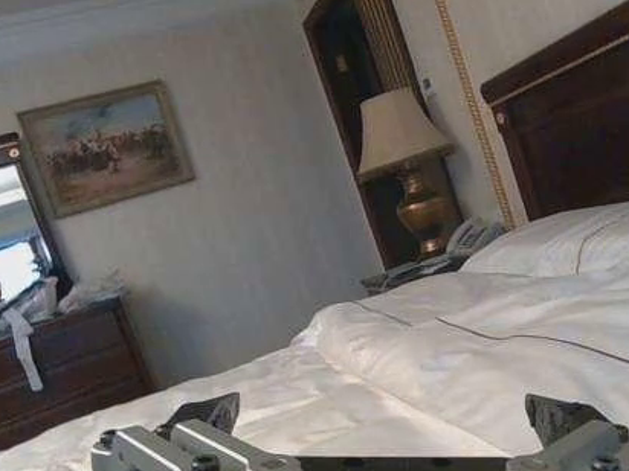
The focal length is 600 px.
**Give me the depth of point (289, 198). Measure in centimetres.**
roughly 383.6 centimetres

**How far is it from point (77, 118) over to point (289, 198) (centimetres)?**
roughly 130.8 centimetres

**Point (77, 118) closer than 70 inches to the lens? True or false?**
false

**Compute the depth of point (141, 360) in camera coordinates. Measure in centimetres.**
roughly 308.5 centimetres

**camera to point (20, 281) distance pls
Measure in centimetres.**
roughly 337.9 centimetres

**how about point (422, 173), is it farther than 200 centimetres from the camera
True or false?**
true

